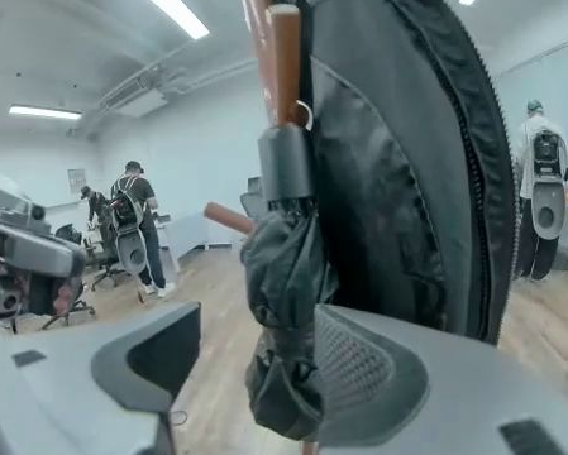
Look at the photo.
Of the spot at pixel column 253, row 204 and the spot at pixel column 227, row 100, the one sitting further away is the spot at pixel column 227, row 100.
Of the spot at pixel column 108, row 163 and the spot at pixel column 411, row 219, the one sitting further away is the spot at pixel column 108, row 163.
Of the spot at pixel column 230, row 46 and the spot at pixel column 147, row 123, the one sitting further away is the spot at pixel column 147, row 123.
